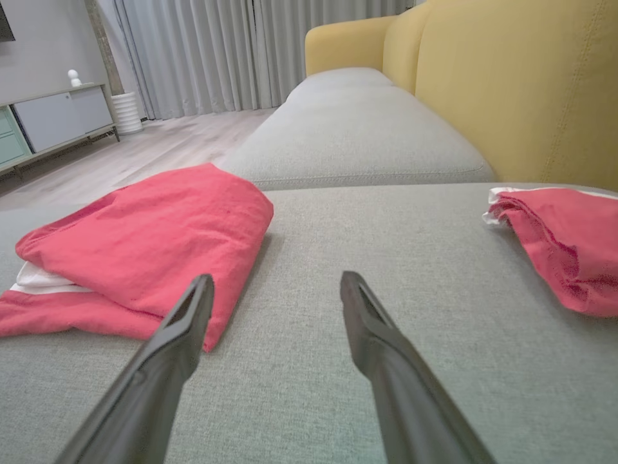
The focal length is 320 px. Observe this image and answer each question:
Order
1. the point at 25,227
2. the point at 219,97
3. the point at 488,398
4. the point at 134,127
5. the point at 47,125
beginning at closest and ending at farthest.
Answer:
1. the point at 488,398
2. the point at 25,227
3. the point at 47,125
4. the point at 134,127
5. the point at 219,97

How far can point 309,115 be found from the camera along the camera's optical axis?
36.44 inches

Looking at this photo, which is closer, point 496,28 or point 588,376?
point 588,376

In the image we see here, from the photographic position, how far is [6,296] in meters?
0.227

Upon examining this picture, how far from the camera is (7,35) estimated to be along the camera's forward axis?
1.976m

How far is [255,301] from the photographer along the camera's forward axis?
23.0 centimetres

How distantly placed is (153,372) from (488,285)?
0.239 m

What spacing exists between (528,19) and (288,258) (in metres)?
0.600

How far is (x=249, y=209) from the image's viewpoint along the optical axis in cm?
27.1

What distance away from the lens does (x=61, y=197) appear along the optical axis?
5.319 feet

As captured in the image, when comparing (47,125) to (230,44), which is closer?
(47,125)

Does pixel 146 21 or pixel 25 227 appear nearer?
pixel 25 227

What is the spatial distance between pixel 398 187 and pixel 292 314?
0.269m

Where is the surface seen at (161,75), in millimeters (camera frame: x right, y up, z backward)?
(-1626, 1738, -3466)

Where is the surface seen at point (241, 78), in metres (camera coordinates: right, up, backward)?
(-0.721, 1.632, -3.441)

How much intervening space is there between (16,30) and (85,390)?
3.193 meters

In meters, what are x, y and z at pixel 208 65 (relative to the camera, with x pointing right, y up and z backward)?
(-1.068, 1.770, -3.402)

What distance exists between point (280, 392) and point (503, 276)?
0.612 feet

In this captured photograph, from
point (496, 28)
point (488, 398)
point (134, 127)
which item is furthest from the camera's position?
point (134, 127)

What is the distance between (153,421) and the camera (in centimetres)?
5.8

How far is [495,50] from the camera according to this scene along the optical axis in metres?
0.678

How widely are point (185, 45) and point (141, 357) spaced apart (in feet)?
13.172

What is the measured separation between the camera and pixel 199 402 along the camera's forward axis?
16.7 centimetres
